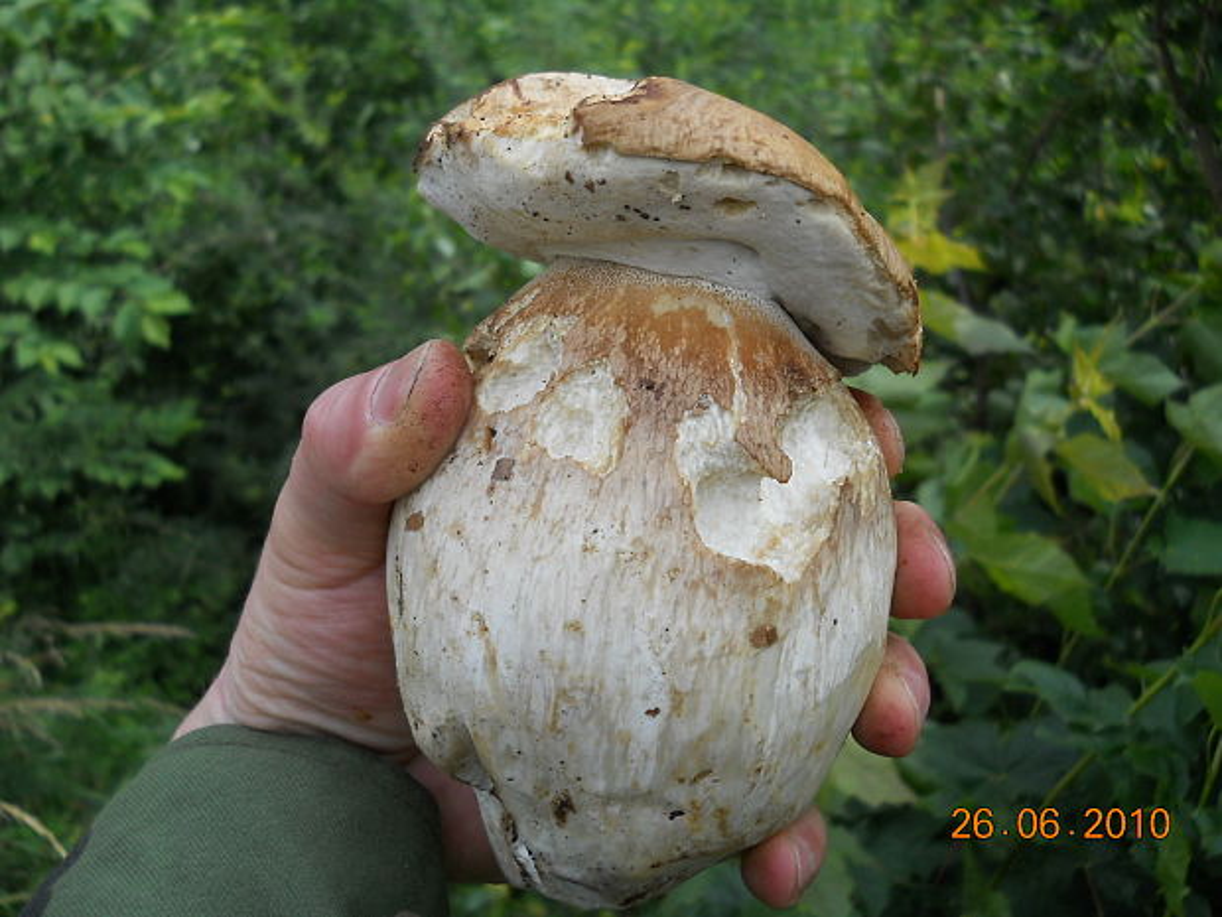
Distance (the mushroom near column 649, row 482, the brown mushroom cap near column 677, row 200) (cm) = 6.2
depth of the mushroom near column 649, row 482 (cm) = 36.8
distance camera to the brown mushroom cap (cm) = 36.2
